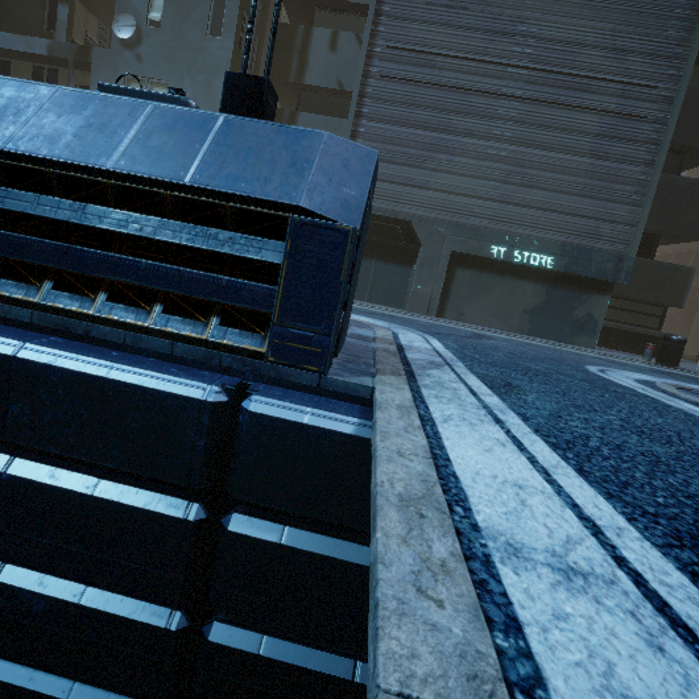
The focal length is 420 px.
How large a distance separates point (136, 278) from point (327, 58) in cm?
1598

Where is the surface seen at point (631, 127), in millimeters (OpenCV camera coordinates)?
(8185, -6515, 12615)

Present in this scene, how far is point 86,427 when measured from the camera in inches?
121

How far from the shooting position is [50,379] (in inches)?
119

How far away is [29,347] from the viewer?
10.1ft

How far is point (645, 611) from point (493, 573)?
44cm

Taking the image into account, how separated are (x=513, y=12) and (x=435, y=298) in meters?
8.54

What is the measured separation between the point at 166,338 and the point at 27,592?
2335mm

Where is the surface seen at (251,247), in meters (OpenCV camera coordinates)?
(-0.78, -0.81, 3.27)

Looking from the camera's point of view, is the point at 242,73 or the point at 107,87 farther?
the point at 242,73

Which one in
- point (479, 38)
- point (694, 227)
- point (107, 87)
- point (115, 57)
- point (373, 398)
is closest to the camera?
point (373, 398)

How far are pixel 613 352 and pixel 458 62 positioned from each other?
34.1 ft

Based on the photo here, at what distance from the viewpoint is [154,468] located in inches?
122

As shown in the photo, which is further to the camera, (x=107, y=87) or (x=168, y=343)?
(x=107, y=87)

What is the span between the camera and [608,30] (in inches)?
482

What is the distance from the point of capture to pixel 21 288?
3422 millimetres

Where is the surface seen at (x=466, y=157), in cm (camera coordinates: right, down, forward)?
(355, -591, 1299)

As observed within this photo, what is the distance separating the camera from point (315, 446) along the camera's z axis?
9.82 ft

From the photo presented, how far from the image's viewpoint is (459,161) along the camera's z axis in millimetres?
13017

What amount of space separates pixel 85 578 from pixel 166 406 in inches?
70.5

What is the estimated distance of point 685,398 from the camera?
667 centimetres

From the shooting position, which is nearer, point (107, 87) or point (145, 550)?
point (145, 550)

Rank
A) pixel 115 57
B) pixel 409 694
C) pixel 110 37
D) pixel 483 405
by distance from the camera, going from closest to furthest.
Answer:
pixel 409 694, pixel 483 405, pixel 115 57, pixel 110 37
